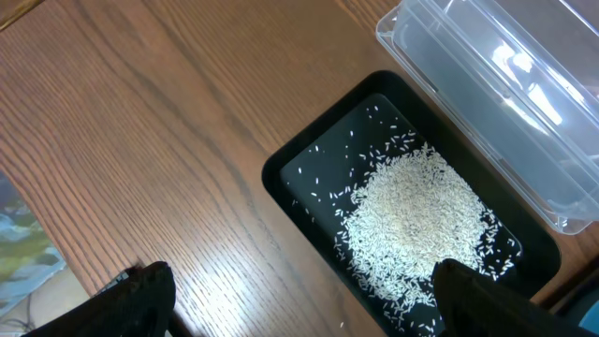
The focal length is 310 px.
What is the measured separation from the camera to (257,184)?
1.151 feet

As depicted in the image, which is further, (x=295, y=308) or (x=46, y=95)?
(x=46, y=95)

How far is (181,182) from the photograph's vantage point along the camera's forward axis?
13.92 inches

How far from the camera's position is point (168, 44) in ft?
1.244

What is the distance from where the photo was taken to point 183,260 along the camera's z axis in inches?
13.41

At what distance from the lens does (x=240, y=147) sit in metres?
0.358

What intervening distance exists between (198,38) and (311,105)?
0.166 meters

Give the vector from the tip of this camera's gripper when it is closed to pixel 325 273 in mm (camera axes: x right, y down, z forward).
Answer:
(26, 82, 240)

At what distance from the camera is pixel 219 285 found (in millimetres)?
336

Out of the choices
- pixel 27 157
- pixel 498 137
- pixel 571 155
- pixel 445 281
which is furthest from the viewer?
pixel 27 157

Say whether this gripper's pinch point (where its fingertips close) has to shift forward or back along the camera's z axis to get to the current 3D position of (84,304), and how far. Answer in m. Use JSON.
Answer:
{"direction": "back", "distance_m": 0.030}

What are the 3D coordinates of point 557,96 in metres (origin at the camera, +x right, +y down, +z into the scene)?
(0.250, -0.071, 0.295)

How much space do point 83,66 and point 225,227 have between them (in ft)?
0.892

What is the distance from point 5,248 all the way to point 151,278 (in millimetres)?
803

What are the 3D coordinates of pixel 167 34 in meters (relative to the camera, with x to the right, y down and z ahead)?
(-0.171, -0.171, 0.382)

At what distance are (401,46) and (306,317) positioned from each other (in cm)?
33.3

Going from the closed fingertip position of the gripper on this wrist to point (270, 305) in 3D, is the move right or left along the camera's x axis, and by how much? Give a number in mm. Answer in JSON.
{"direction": "left", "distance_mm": 33}

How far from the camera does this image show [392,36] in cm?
37.0

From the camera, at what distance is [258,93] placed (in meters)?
0.367

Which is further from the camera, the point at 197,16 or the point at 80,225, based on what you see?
the point at 197,16

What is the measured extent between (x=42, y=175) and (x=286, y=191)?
294 millimetres

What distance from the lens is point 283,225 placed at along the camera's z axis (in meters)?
0.344

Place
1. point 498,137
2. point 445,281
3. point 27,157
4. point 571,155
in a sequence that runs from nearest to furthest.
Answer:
1. point 445,281
2. point 571,155
3. point 498,137
4. point 27,157

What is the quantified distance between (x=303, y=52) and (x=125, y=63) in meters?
0.223

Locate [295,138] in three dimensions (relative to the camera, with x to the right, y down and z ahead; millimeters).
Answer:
(-8, -35, 345)

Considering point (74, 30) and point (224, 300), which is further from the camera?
point (74, 30)

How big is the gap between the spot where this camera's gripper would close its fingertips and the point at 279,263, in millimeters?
254
